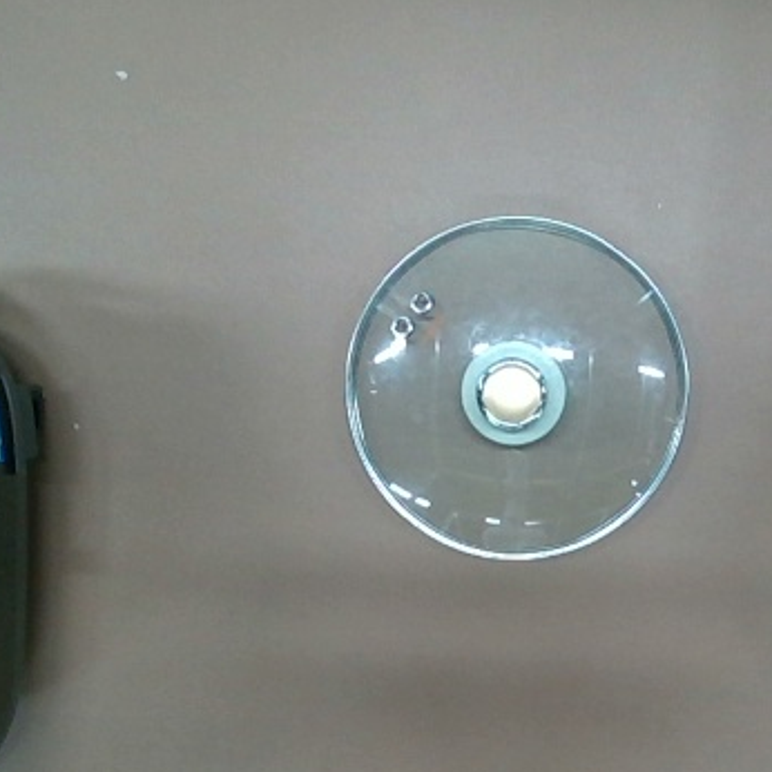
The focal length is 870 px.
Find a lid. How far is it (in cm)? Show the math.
Position in the image: (518, 375)
Opposite edges: (346, 388), (688, 388)
Span in pixels = 688 - 346 = 342 px
Physical span: about 24.1 cm
Depth = focal length * physical span / span in pixels = 870 * 24.1 / 342 = 61.3 cm
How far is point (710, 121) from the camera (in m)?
0.59
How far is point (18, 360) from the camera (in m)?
0.61
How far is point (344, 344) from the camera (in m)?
0.61
